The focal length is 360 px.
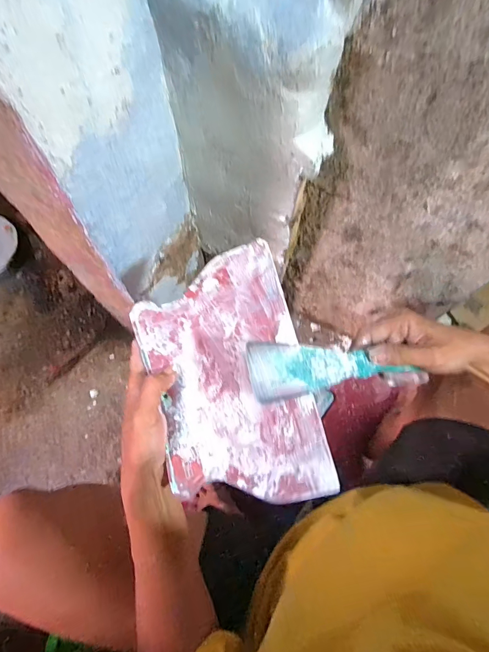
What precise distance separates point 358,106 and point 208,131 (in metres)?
0.18

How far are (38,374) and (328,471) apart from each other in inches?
33.48

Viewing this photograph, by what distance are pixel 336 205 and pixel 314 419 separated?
0.35 metres

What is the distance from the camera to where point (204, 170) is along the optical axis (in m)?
0.51

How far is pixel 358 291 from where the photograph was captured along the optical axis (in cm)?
68.5

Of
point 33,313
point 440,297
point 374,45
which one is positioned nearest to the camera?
point 374,45

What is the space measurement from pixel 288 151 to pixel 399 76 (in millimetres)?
129

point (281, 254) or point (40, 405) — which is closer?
point (281, 254)

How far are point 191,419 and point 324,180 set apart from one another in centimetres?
36.6

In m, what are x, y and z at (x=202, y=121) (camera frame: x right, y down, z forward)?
(-0.050, -0.246, 0.434)

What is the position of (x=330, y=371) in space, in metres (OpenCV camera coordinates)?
(0.075, 0.039, 0.309)

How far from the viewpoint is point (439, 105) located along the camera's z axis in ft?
1.13

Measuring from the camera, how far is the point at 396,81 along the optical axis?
34.3 centimetres

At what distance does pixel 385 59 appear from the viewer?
0.33 meters

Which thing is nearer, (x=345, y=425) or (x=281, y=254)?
(x=281, y=254)

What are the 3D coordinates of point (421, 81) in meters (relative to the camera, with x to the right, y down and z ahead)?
(0.166, -0.229, 0.332)

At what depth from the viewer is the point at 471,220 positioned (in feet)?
1.43

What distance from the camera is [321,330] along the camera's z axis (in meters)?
0.90

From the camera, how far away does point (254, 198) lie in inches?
20.24

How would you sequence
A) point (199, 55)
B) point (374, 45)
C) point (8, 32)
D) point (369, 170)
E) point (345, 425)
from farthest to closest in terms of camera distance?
point (345, 425)
point (369, 170)
point (199, 55)
point (374, 45)
point (8, 32)

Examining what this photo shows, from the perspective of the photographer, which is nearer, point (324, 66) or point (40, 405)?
point (324, 66)

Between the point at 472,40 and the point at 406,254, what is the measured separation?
281 mm

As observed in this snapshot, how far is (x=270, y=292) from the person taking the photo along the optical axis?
317mm
